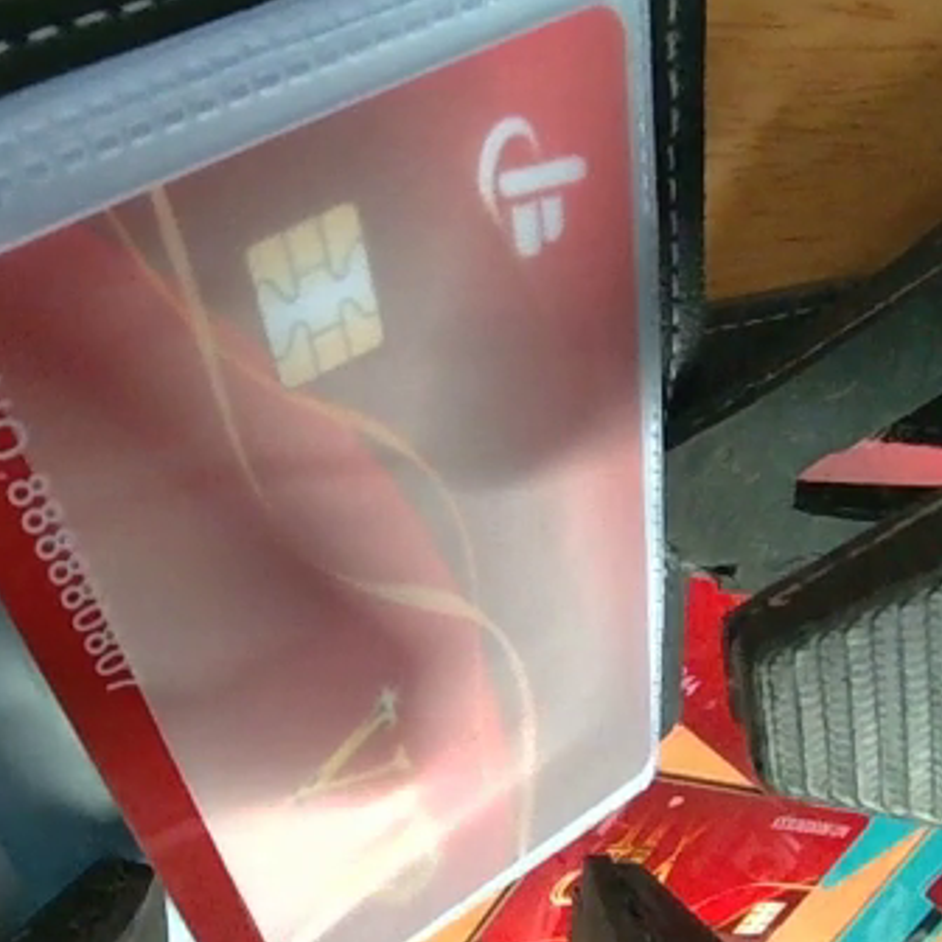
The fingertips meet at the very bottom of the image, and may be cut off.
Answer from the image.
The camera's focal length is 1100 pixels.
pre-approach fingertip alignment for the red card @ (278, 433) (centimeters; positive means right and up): [-0.7, 4.4]
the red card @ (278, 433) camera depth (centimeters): 7.9
